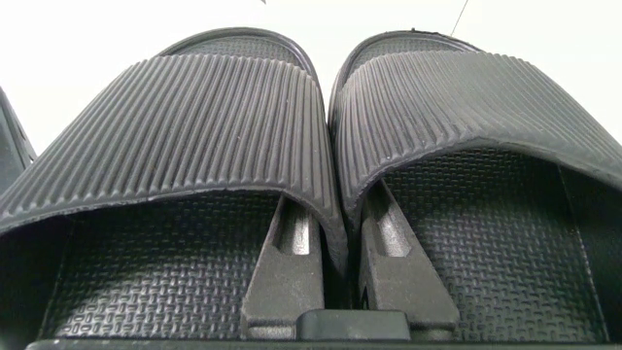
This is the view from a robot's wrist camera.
**In this picture, how far from the camera is the spot at 430,206?**
107mm

**What's the camera's distance to the spot at 487,179?**
116mm

**Taking depth into account, what's the distance between the spot at 456,212 and the spot at 430,206?**
9mm

**Range to the spot at 456,212?**
107mm

**Tell me the distance from the camera to the spot at 454,176.**
115mm

**Now find how far the spot at 487,179 is from the spot at 454,176.**
13mm

